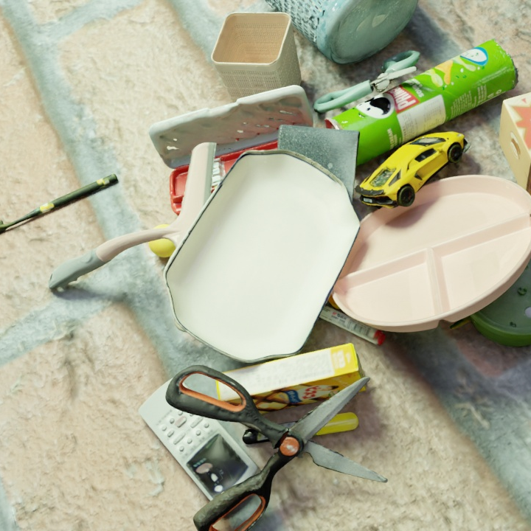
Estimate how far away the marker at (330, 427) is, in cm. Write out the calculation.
Edge pixels: (242, 439), (359, 419)
True size across the view ≈ 12.2 cm
Size in pixels = √((359 − 242)² + (439 − 419)²) = 119 px
Focal length ≈ 680 px
Distance from the camera = focal length × true size ÷ size in pixels = 680 × 12.2 ÷ 119 = 69.7 cm
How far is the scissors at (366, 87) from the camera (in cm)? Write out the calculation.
Edge pixels: (315, 111), (419, 52)
True size across the view ≈ 15.2 cm
Size in pixels = √((419 − 315)² + (111 − 52)²) = 120 px
Distance from the camera = focal length × true size ÷ size in pixels = 680 × 15.2 ÷ 120 = 86.1 cm
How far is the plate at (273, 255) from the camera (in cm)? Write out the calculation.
Edge pixels: (319, 164), (212, 348)
True size across the view ≈ 22.8 cm
Size in pixels = √((319 − 212)² + (348 − 164)²) = 213 px
Distance from the camera = focal length × true size ÷ size in pixels = 680 × 22.8 ÷ 213 = 72.8 cm
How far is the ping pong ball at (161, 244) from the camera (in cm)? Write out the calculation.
Edge pixels: (161, 224), (161, 258)
True size across the view ≈ 4.2 cm
Size in pixels = 258 − 224 = 34 px
Distance from the camera = focal length × true size ÷ size in pixels = 680 × 4.2 ÷ 34 = 84.0 cm
